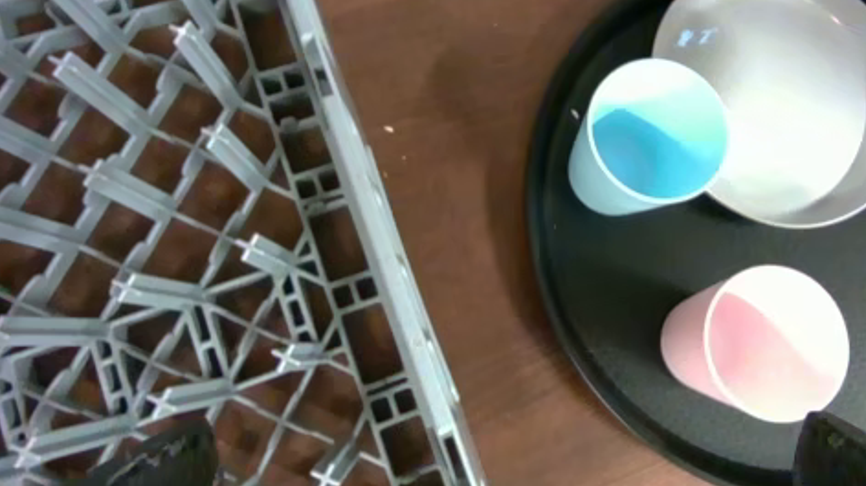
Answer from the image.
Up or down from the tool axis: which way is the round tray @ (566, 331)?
Move the gripper down.
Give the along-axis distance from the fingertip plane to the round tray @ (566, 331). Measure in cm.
Roughly 22.0 cm.
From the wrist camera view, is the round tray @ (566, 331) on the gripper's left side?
nope
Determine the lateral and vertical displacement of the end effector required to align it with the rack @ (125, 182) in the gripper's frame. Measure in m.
Go 0.184 m left and 0.028 m down.
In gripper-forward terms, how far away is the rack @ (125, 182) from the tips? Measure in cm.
Approximately 19.4 cm.
